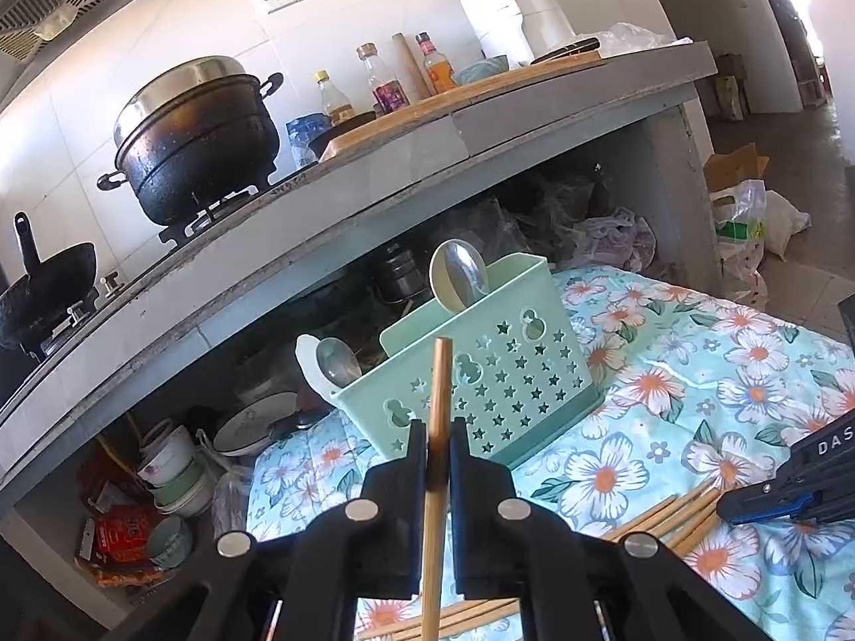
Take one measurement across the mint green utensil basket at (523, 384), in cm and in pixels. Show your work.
Physical size ≈ 15.2 cm
Edge pixels: (423, 305), (521, 460)
Size in pixels = √((521 - 423)² + (460 - 305)²) = 183 px
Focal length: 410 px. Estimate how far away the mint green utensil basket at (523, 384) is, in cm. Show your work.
Distance from the camera = focal length · physical size / size in pixels = 410 · 15.2 / 183 = 34.1 cm
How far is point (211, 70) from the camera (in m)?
0.46
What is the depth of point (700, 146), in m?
1.30
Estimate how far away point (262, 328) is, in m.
0.86
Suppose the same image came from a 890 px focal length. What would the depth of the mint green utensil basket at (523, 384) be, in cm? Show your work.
Distance from the camera = focal length · physical size / size in pixels = 890 · 15.2 / 183 = 73.9 cm
